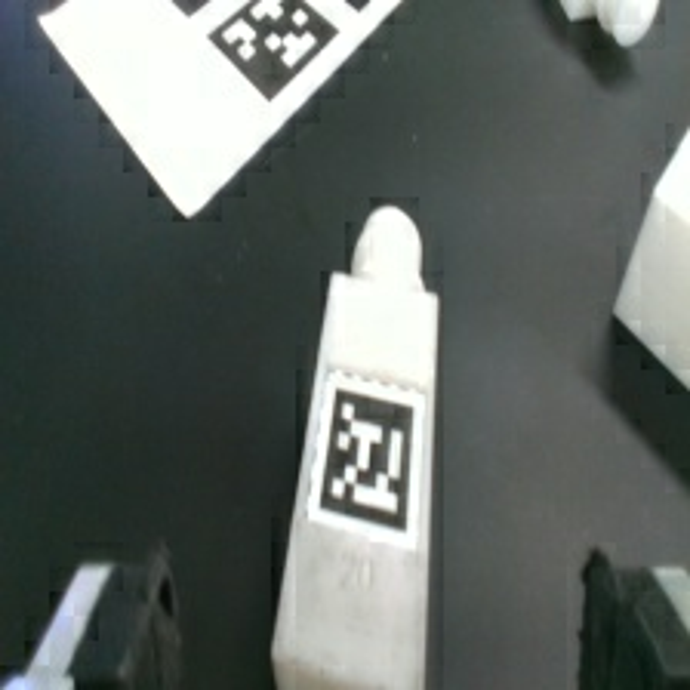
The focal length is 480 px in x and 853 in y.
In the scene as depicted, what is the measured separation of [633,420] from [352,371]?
0.095 meters

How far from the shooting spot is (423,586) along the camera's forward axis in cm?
10.2

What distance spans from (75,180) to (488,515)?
0.178 meters

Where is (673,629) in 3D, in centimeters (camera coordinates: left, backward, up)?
(-4.8, -7.2, -2.4)

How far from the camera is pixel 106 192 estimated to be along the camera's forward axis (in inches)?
7.87

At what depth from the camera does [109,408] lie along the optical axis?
0.522 feet

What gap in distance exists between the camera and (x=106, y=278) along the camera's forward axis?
0.181 metres

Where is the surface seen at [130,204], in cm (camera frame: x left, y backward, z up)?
(8.8, -19.7, 3.1)

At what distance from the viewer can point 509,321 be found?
0.172m

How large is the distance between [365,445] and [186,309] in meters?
0.088

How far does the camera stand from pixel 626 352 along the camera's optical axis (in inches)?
6.53

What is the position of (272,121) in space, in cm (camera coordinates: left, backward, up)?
(3.4, -21.7, 5.5)

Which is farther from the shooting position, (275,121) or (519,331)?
(275,121)

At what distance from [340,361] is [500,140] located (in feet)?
0.396

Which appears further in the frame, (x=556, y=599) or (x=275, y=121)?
(x=275, y=121)

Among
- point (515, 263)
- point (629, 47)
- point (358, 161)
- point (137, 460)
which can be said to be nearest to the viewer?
point (137, 460)

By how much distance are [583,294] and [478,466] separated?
0.199 ft

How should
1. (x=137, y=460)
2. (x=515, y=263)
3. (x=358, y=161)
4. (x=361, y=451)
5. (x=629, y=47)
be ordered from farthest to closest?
(x=629, y=47) → (x=358, y=161) → (x=515, y=263) → (x=137, y=460) → (x=361, y=451)

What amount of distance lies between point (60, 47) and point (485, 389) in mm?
224

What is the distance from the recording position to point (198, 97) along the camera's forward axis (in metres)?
0.224

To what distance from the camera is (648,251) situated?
0.157m

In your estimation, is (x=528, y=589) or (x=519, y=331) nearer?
(x=528, y=589)

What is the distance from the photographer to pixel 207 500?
0.479 ft
